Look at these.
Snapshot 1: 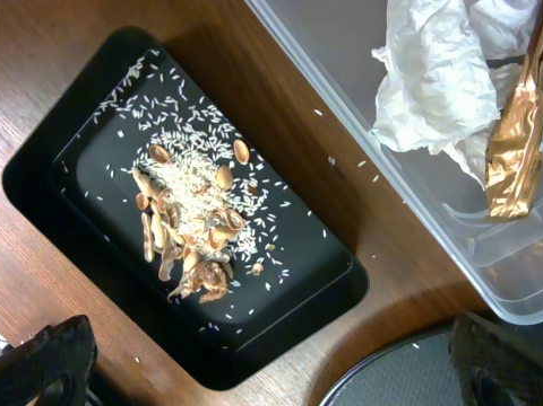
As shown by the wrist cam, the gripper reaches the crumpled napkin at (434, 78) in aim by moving up.
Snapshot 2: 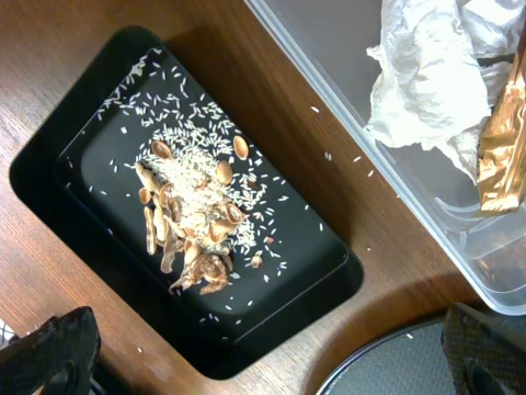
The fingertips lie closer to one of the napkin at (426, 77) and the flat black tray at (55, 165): the napkin.
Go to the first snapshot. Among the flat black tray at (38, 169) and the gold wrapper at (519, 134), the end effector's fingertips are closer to the gold wrapper.
